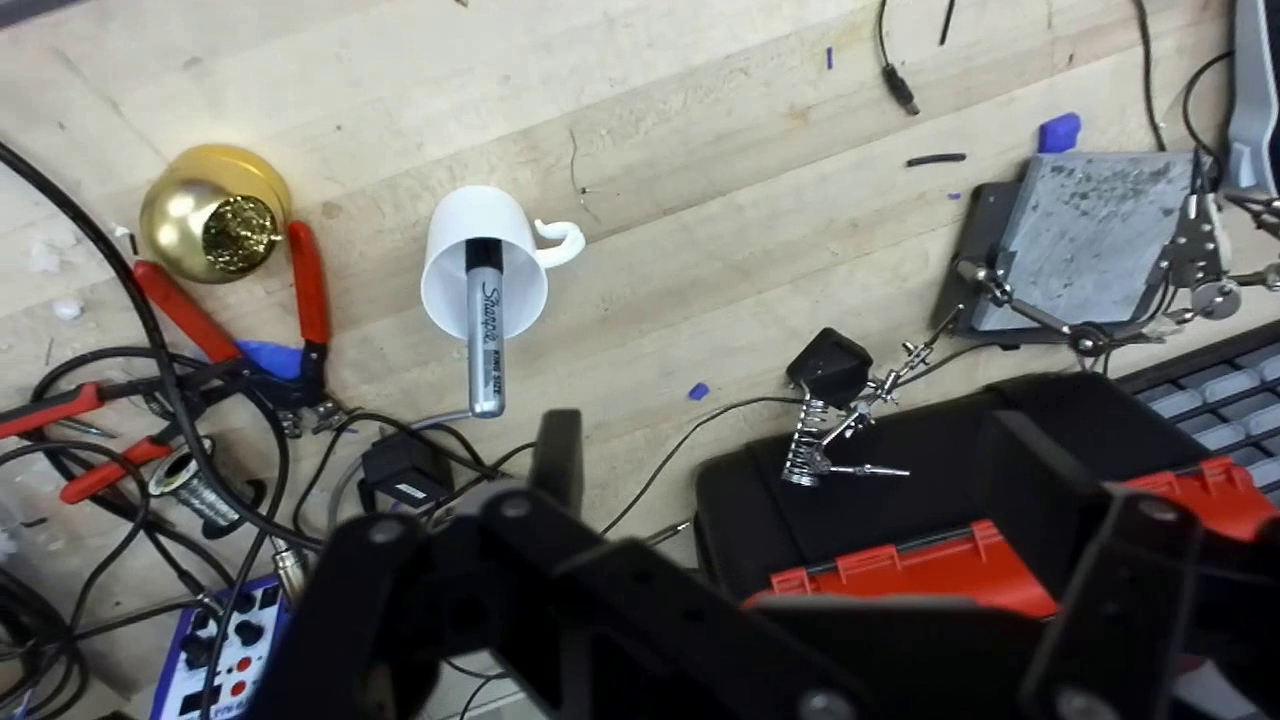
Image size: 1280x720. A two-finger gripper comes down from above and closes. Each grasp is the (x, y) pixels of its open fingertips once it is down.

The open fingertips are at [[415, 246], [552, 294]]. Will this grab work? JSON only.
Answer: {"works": true}

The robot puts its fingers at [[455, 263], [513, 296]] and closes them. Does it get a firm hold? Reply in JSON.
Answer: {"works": false, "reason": "slips"}

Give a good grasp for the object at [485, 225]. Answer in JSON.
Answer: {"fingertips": [[418, 240], [545, 316]]}

